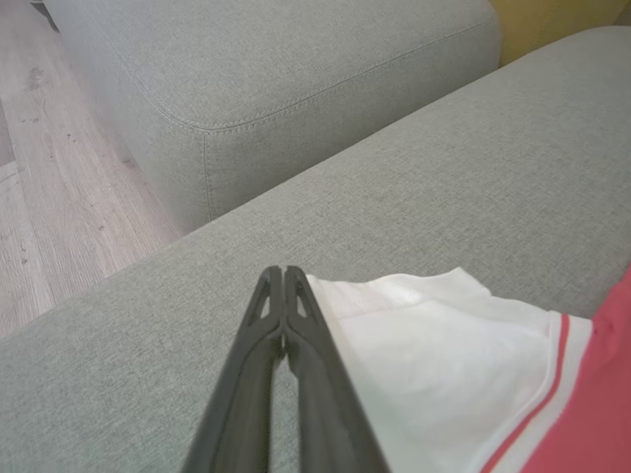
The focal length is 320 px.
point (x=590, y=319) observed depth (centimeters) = 17.8
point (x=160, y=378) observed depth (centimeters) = 15.5
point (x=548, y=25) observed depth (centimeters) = 53.8
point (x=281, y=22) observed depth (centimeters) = 39.7
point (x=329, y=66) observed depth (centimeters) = 37.9
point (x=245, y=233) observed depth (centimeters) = 22.2
